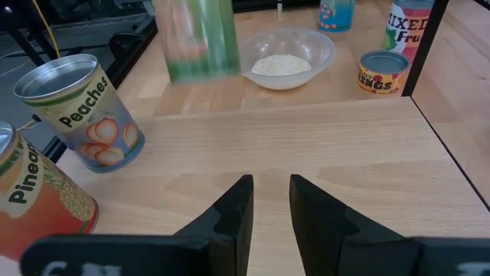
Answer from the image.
With x increasing toward the image's left edge, which of the tall can near (x=66, y=90) or the pale can near (x=410, y=11) has the smaller x? The pale can
To slide the pale can near (x=410, y=11) toward the blue can near (x=334, y=14), which way should I push it, left or right, from the camera's view? Left
Someone says the low yellow can near (x=383, y=66) is farther from the camera than the tall can near (x=66, y=90). Are they right? Yes
If you cut the photo vertically between the tall can near (x=66, y=90) and the blue can near (x=334, y=14), would the blue can near (x=334, y=14) be on the left-hand piece? No
Pushing the low yellow can near (x=383, y=66) from its right side in the image, would it travel toward the edge or the middle of the photo? The middle
